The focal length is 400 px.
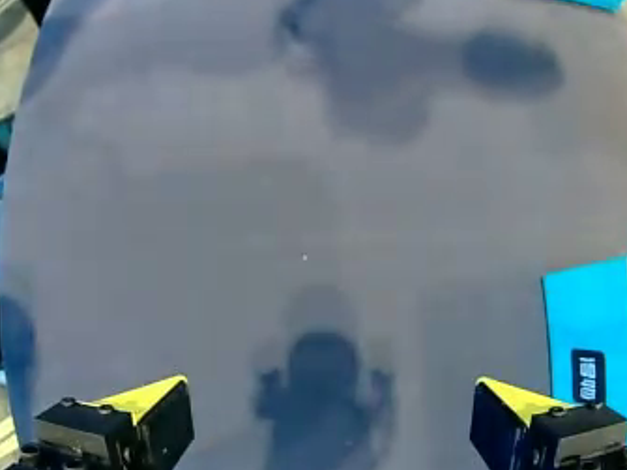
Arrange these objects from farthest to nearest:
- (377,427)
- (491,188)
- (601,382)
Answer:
1. (491,188)
2. (377,427)
3. (601,382)

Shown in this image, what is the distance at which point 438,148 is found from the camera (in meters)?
0.40

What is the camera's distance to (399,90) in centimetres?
41.3

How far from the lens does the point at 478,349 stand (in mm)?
360

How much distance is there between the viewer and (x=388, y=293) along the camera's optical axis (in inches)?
14.70

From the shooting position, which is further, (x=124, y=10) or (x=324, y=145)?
(x=124, y=10)

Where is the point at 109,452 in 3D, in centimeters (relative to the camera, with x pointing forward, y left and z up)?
(6.3, 4.1, -4.3)

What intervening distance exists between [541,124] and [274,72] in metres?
0.32

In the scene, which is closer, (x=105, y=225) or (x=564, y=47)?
(x=105, y=225)

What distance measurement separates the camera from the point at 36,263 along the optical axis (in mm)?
387

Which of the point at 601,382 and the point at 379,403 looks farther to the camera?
the point at 379,403

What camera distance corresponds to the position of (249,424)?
353 millimetres

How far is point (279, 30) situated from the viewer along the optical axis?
43.2 centimetres

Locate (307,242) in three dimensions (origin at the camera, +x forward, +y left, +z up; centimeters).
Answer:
(38.4, 0.5, -0.7)

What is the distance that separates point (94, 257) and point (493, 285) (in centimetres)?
42.6

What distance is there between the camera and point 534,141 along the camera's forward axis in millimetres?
399

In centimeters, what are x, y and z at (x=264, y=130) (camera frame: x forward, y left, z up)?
(40.7, 5.2, 11.1)

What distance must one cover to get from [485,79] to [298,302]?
0.34 m

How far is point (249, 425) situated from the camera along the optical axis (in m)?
0.35

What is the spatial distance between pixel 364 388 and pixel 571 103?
42.9 cm

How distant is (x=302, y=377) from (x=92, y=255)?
0.26 meters

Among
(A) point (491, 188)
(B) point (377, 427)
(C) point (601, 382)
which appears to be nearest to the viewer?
(C) point (601, 382)

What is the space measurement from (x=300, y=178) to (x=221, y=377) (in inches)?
8.38
